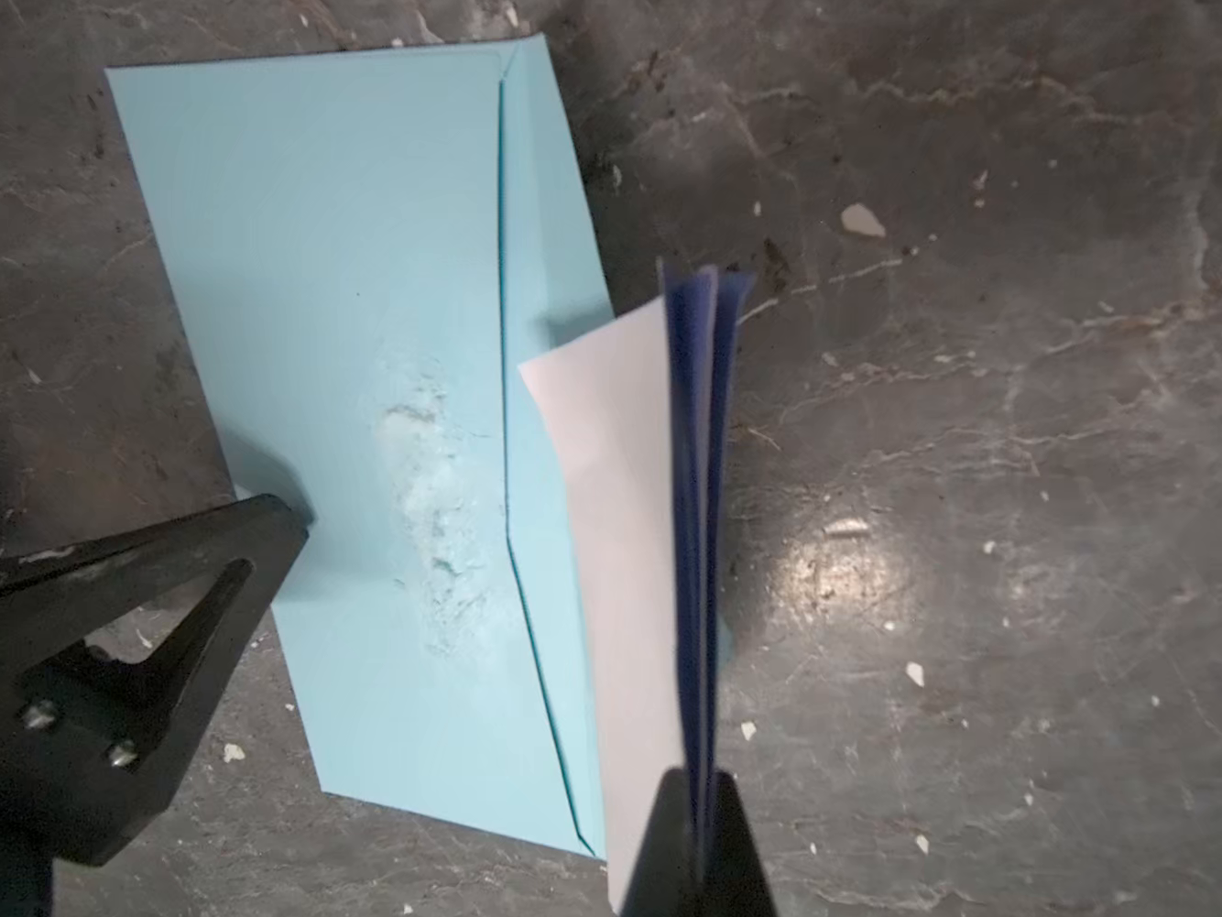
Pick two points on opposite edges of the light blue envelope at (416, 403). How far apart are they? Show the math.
True size: about 22.3 cm
Edge pixels: (326, 55), (530, 840)
Apparent size = sqrt((530 - 326)^2 + (840 - 55)^2) = 811 px
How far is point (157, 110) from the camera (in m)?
0.150
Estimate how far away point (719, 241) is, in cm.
13.2
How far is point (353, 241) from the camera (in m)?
0.150
